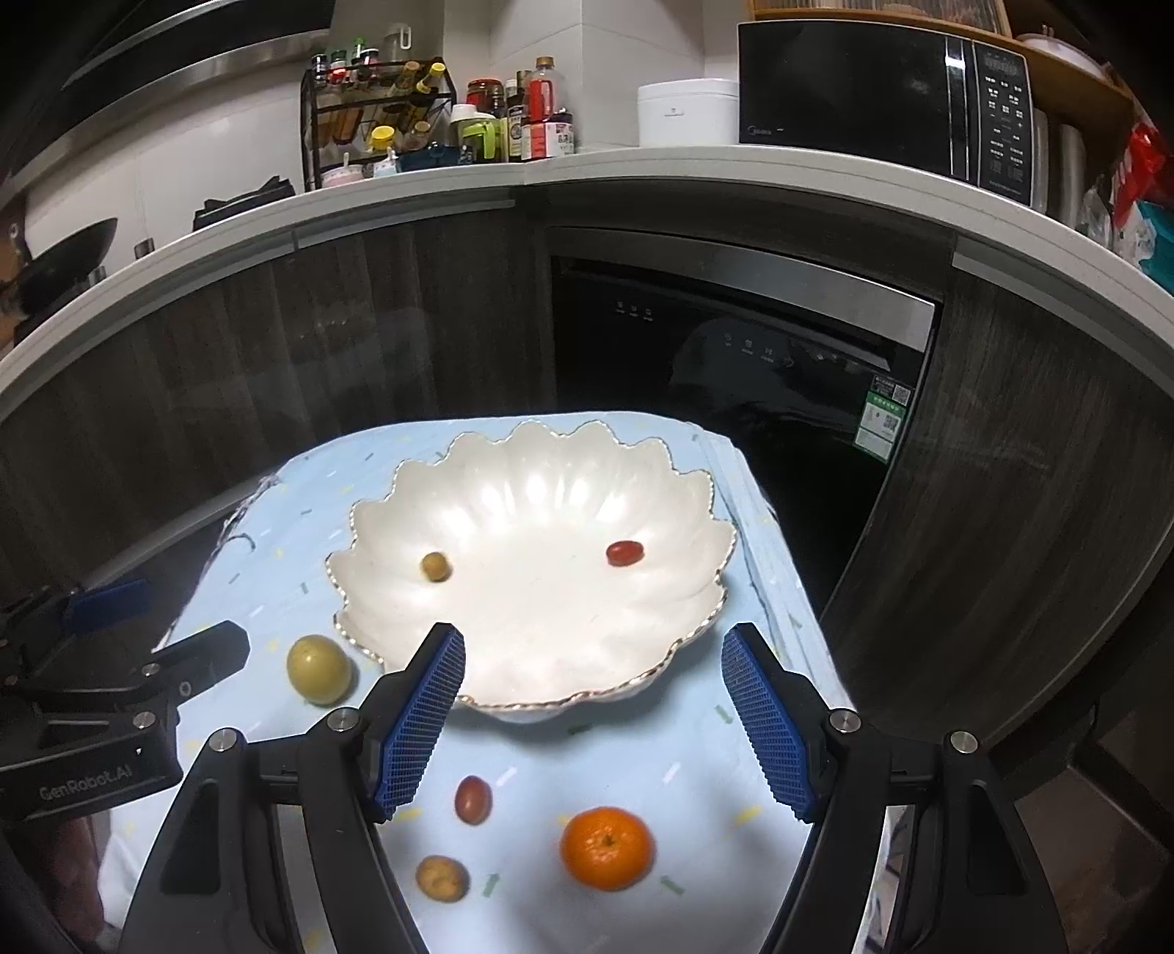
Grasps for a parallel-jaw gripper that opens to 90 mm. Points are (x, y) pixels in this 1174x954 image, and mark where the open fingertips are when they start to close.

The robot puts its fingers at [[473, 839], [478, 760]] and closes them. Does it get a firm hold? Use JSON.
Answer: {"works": false, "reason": "blocked"}

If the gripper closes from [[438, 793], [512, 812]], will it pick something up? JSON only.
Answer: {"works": true}

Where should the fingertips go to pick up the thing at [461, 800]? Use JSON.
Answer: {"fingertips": [[441, 798], [508, 805]]}

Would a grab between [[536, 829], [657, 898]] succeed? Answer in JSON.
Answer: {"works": true}

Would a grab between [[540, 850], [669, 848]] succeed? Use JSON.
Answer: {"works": true}

